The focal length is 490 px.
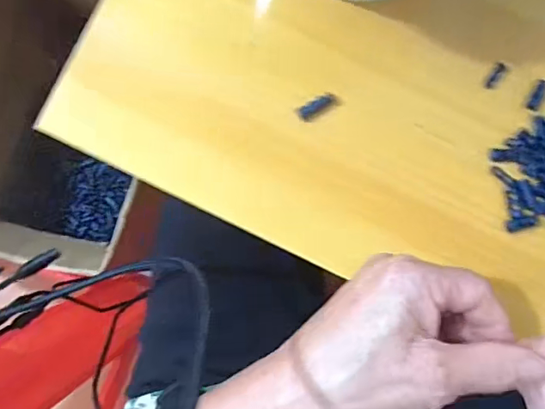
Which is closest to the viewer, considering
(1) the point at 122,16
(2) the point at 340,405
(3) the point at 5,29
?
(2) the point at 340,405

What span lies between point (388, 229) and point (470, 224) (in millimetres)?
52

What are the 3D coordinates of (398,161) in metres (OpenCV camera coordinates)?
(0.078, -0.026, 0.303)

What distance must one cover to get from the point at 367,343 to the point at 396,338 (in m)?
0.013

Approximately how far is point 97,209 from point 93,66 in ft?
1.645

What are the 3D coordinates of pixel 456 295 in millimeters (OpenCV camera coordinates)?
(86, 42, 229)

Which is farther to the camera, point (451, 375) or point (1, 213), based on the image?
point (1, 213)

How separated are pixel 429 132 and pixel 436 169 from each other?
0.077 ft

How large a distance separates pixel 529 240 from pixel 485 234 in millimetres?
27

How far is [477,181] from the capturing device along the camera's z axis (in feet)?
1.001

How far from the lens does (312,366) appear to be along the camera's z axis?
0.696 ft

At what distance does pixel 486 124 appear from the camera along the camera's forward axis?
307 mm

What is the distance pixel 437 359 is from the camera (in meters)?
0.209

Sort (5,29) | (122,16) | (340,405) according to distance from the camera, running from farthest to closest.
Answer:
1. (5,29)
2. (122,16)
3. (340,405)

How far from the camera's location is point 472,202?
0.305 metres

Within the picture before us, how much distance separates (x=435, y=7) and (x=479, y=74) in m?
0.054

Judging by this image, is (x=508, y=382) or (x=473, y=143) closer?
(x=508, y=382)

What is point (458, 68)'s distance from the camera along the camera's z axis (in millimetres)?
312

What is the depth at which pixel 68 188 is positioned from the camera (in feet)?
2.455

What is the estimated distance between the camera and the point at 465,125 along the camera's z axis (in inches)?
12.06

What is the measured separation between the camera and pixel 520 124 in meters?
0.307

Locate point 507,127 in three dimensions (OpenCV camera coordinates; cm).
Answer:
(14.7, -4.8, 30.7)

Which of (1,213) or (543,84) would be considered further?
(1,213)
